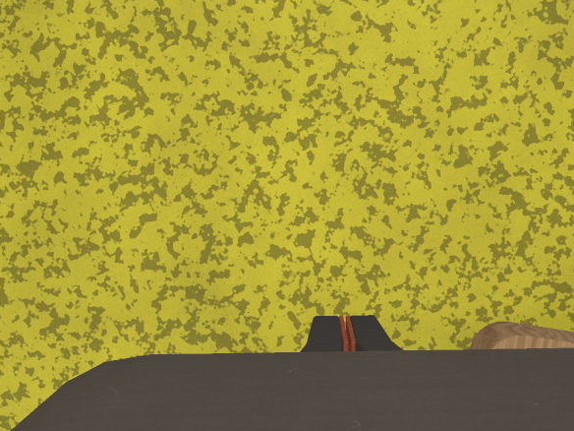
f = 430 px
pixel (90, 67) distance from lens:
6.6 in
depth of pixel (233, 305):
6.8 in
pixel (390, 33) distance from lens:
6.3 in
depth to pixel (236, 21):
6.4 in
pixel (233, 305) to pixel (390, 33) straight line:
4.7 in
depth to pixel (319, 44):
6.4 in
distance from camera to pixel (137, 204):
6.8 in
